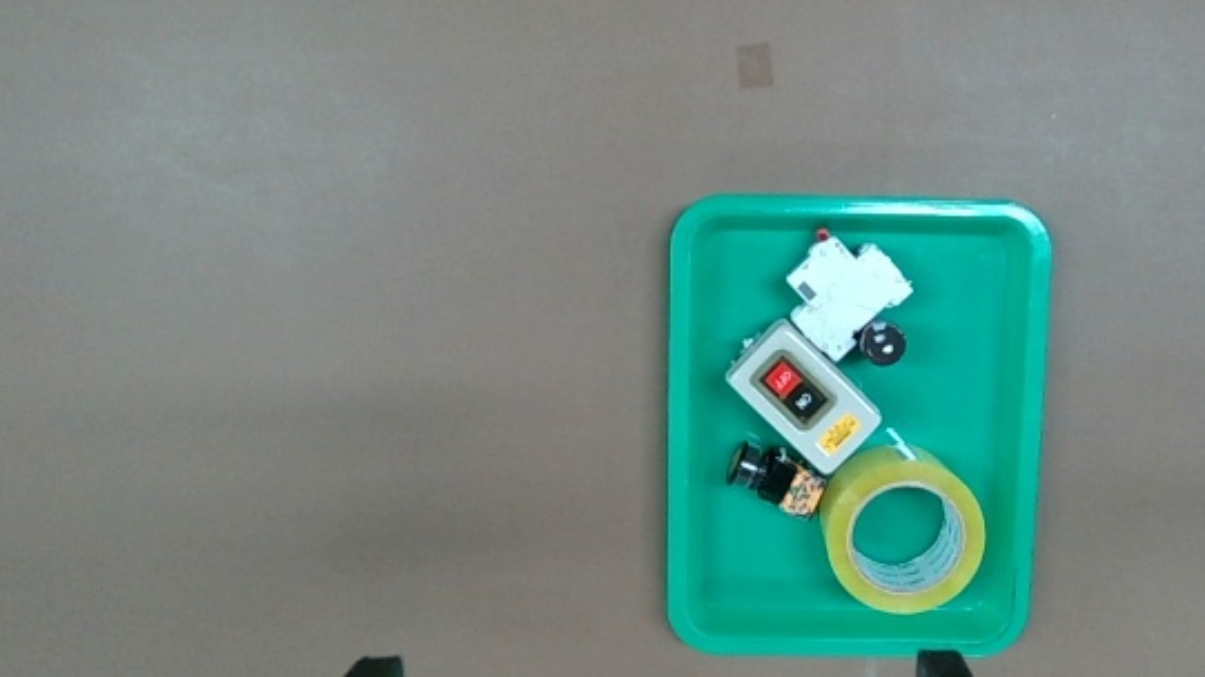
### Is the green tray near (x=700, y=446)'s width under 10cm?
Nope

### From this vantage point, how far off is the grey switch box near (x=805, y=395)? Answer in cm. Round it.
The camera is 58cm from the grey switch box near (x=805, y=395).

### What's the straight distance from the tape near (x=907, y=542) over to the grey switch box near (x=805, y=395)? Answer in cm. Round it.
Around 16cm, point to point.

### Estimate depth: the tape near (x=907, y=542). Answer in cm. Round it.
Roughly 65cm from the viewpoint.

